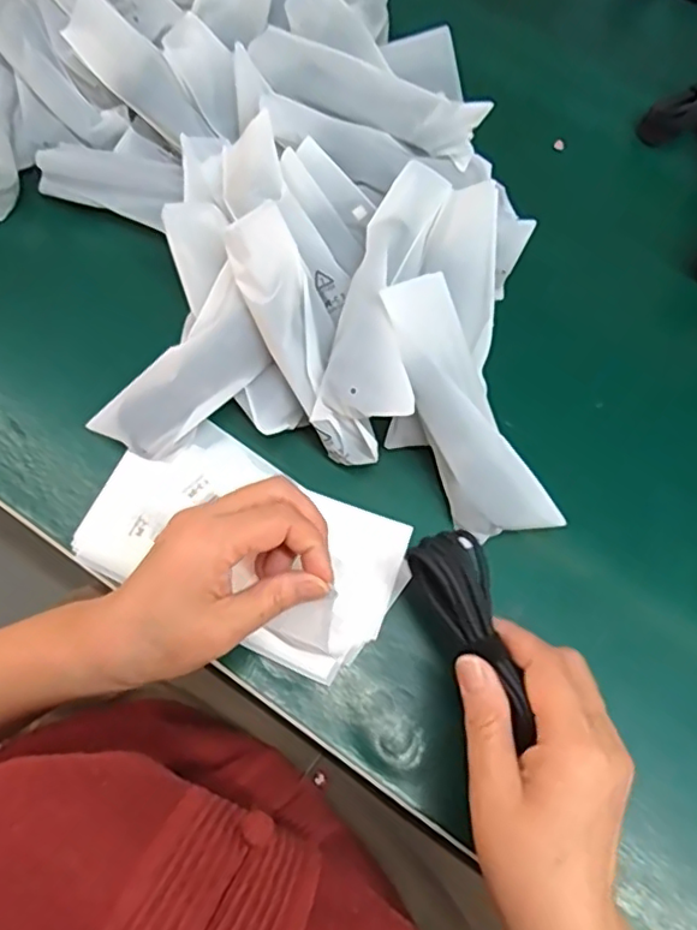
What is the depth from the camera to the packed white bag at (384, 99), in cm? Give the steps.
Opposite edges: (250, 42), (472, 135)
Actual size parallel to the image plane ≈ 15.2 cm
Size in the image = √((472 - 250)² + (135 - 42)²) = 241 px
Focal length ≈ 680 px
Distance = focal length × actual size / size in the image = 680 × 15.2 / 241 = 42.9 cm
